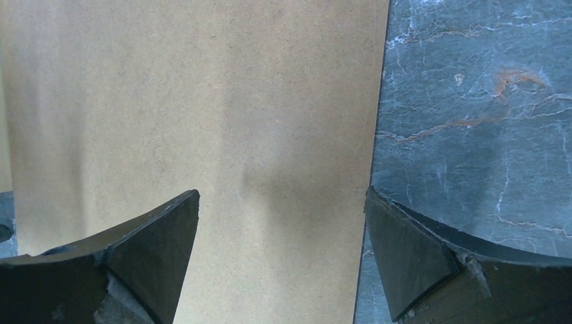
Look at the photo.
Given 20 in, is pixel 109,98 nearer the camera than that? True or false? True.
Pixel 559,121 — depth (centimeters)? It's about 12.2 cm away.
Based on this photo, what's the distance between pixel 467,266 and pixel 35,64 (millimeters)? Close to 308 mm.
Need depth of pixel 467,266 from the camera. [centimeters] The depth is 6.6 cm.
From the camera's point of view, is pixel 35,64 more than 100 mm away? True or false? True.
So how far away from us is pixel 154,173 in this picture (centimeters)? Close to 20.0 cm.
